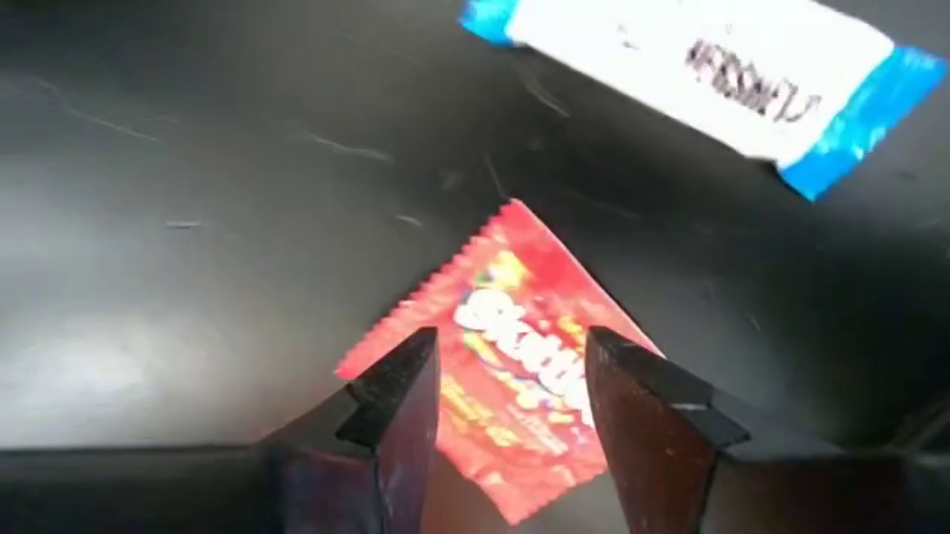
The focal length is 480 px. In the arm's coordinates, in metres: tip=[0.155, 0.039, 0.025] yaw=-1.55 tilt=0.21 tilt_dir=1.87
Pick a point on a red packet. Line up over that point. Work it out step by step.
Red packet: pixel (505, 356)
Spot straight below the gripper: (531, 292)
Gap right in the image: about -0.006 m
Gap up in the image: about -0.021 m
Image right, in the arm's axes = (cos(yaw), sin(yaw)) = (cos(-1.55), sin(-1.55)) = (0.021, -1.000)
Image up, in the arm's axes = (-sin(yaw), cos(yaw)) = (1.000, 0.021)
Move = gap right * image right + gap up * image up = -0.006 * (0.021, -1.000) + (-0.021) * (1.000, 0.021) = (-0.021, 0.006) m
Target = tip + move = (0.155, 0.039) + (-0.021, 0.006) = (0.134, 0.045) m
Distance to move = sqrt((-0.021)^2 + 0.006^2) = 0.022 m
Lined up before moving (within 0.02 m)? 0.022 >= 0.02, so no
